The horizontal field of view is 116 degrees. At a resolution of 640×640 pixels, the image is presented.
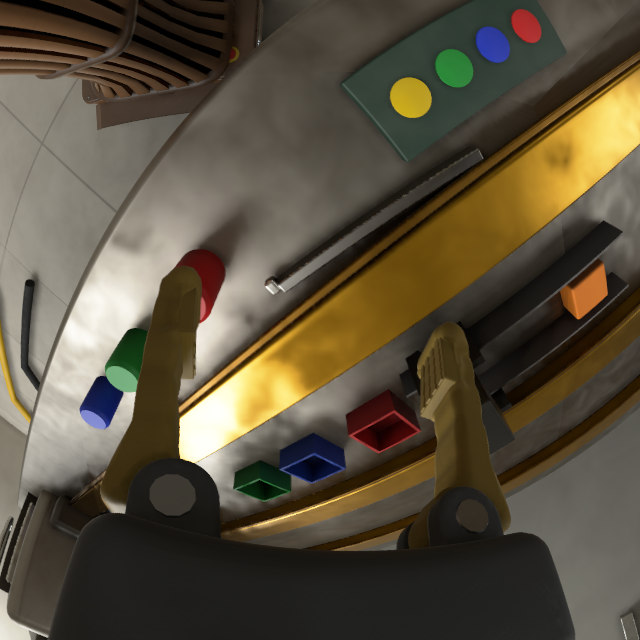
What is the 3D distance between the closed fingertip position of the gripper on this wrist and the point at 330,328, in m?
0.11

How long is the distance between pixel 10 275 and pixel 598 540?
3.26 meters

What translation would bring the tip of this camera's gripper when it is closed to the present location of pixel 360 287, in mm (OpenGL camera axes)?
(30, 24, -88)

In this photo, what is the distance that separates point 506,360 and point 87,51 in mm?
715

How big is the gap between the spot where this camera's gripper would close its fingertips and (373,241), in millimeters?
122

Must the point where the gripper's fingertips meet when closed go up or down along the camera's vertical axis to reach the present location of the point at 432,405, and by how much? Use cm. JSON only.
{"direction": "down", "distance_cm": 3.2}

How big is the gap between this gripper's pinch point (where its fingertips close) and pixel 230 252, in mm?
129

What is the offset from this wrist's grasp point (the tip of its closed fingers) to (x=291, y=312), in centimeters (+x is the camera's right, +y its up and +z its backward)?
(-2.0, 0.6, -9.6)

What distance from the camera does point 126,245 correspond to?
0.721ft

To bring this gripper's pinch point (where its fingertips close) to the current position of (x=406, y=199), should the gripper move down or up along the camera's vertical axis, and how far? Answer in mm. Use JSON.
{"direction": "up", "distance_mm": 83}

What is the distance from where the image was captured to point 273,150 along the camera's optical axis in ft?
0.62

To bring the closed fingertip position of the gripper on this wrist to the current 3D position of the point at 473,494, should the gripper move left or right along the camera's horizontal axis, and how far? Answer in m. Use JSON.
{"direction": "right", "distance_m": 0.038}

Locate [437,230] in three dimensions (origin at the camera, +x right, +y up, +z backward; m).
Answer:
(0.081, 0.061, -0.201)

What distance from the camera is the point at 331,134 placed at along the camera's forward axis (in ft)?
0.61

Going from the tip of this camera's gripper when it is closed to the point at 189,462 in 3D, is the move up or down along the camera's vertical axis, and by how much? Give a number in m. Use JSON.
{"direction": "down", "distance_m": 0.028}

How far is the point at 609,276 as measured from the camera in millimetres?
256

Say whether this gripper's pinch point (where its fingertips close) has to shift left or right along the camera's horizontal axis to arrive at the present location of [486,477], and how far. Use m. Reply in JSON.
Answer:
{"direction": "right", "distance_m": 0.046}

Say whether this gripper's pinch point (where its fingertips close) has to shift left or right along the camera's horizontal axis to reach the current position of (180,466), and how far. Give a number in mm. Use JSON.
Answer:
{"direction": "left", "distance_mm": 27}

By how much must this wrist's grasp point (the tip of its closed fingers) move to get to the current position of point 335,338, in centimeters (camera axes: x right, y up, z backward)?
(1.3, -1.4, -11.4)

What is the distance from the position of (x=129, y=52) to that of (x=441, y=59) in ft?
1.77
